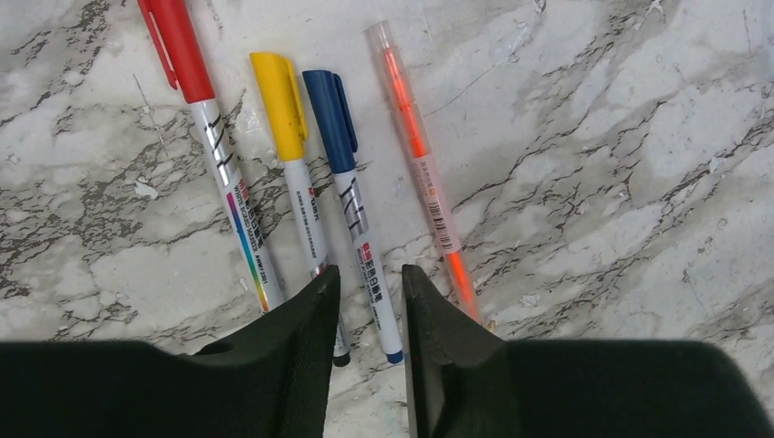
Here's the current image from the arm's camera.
| fingers to the blue-capped pen forward along the gripper's axis | 59 mm |
| the blue-capped pen lateral side vs the fingertips | left |
